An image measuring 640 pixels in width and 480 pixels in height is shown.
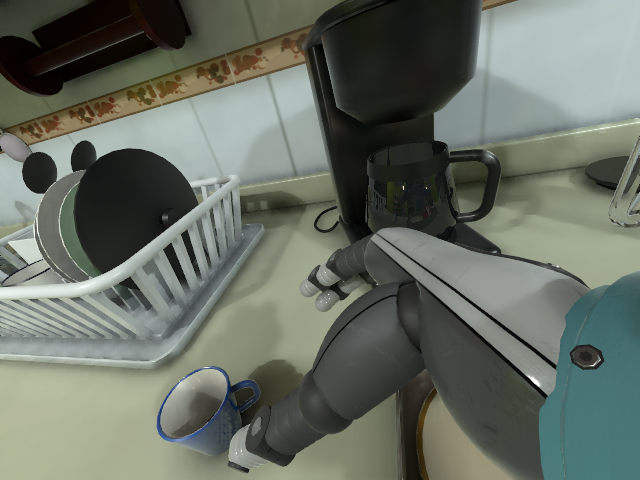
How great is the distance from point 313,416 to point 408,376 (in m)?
0.035

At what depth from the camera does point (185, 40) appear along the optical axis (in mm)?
545

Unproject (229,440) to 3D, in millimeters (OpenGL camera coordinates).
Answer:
(-79, -176, -236)

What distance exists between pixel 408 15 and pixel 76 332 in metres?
0.557

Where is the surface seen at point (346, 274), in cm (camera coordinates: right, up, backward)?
(1.7, -2.2, -16.9)

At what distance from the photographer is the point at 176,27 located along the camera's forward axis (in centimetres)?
49.8

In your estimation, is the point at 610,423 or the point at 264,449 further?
the point at 264,449

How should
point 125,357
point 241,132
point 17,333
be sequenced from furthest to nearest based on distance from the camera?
point 241,132, point 17,333, point 125,357

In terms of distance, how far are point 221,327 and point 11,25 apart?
0.842 metres

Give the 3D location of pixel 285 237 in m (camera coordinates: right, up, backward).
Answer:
(-0.071, 0.005, -0.556)

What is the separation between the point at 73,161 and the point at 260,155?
0.350 m

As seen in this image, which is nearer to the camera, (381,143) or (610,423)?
(610,423)

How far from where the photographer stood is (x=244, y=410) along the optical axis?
251 mm

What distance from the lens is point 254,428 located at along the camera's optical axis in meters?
0.110

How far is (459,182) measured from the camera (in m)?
0.570

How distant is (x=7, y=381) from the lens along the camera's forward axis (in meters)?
0.383

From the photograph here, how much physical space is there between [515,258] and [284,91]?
0.594 m

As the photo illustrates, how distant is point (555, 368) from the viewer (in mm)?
46

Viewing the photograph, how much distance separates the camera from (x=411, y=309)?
0.079 metres

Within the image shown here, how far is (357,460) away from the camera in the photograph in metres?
0.212

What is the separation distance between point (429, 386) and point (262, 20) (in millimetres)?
636

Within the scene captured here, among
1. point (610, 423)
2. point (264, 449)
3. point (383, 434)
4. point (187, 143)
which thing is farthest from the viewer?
point (187, 143)

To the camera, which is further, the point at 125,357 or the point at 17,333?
the point at 17,333
